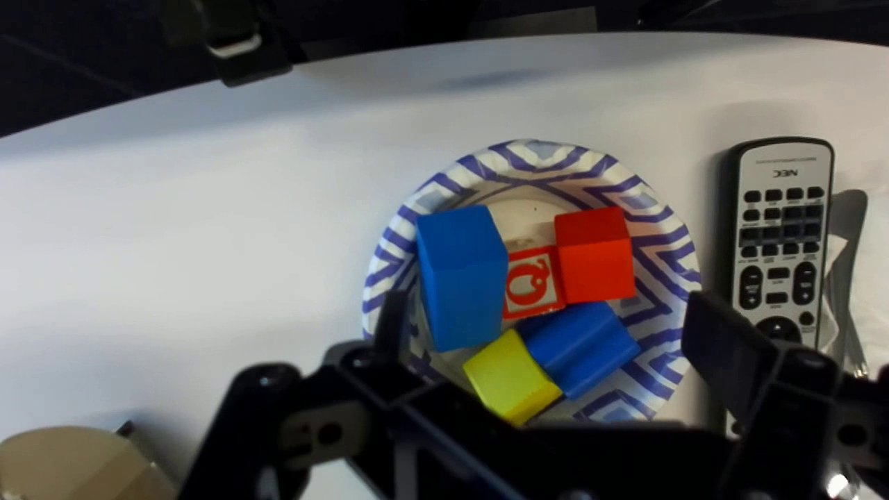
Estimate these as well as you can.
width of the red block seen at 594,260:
0.03 metres
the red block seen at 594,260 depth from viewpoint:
0.23 metres
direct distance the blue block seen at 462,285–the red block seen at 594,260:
0.07 metres
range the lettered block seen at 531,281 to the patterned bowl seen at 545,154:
0.06 metres
